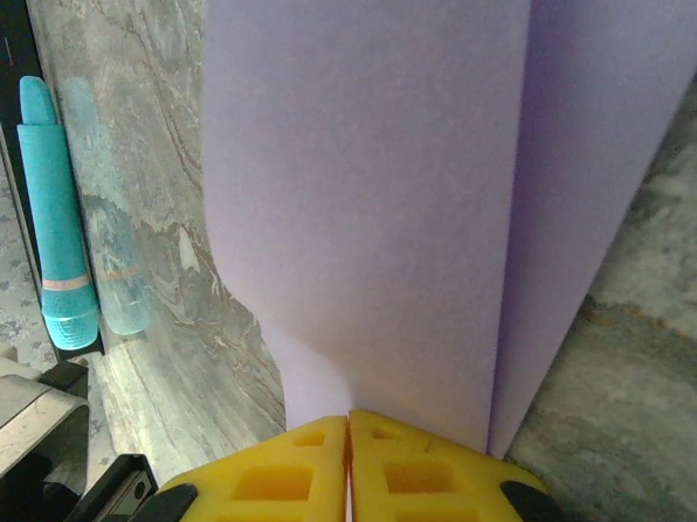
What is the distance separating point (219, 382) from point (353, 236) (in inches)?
4.79

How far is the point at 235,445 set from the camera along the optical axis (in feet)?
0.592

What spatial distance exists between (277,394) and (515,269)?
95 mm

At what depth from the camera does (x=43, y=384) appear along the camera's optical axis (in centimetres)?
12.0

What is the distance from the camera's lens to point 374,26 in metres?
0.070

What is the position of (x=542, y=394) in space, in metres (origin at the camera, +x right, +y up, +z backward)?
(0.027, -0.018, -0.063)

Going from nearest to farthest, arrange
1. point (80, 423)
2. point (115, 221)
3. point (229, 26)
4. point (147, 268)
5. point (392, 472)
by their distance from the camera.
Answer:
point (392, 472) → point (229, 26) → point (80, 423) → point (147, 268) → point (115, 221)

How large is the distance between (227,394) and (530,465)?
0.132 metres

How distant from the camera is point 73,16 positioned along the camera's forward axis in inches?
10.14

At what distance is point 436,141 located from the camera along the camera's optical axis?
66 millimetres

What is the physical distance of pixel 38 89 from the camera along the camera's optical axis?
0.353 meters

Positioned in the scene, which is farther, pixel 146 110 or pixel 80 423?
pixel 146 110

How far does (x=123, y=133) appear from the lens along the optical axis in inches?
8.68

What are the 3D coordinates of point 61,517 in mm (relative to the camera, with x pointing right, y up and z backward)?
(-89, -80, -140)

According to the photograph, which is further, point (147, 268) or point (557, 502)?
point (147, 268)

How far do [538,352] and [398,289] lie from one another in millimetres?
25

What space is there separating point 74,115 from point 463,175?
13.81 inches

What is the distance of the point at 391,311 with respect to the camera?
8.0 centimetres

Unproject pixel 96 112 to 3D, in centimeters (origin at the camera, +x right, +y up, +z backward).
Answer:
(-14.5, 8.6, -26.0)

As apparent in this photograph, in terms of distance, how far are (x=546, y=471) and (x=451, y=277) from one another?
31 mm

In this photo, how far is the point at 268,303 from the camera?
111 millimetres

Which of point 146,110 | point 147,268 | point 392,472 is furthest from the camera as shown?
point 147,268

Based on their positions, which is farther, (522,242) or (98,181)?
(98,181)
